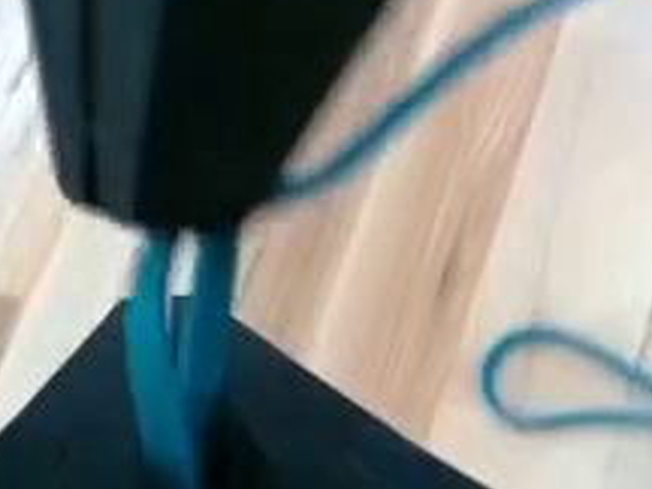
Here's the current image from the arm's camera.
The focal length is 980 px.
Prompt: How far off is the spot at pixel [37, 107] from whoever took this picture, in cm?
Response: 43.3 centimetres

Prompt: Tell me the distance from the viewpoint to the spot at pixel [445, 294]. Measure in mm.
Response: 292 millimetres

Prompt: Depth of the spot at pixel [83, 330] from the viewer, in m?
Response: 0.355 metres

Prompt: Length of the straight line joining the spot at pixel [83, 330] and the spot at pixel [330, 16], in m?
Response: 0.309 metres

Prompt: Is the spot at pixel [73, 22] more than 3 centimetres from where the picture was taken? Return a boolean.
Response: true

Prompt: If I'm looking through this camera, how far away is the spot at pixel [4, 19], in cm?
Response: 48.6 centimetres

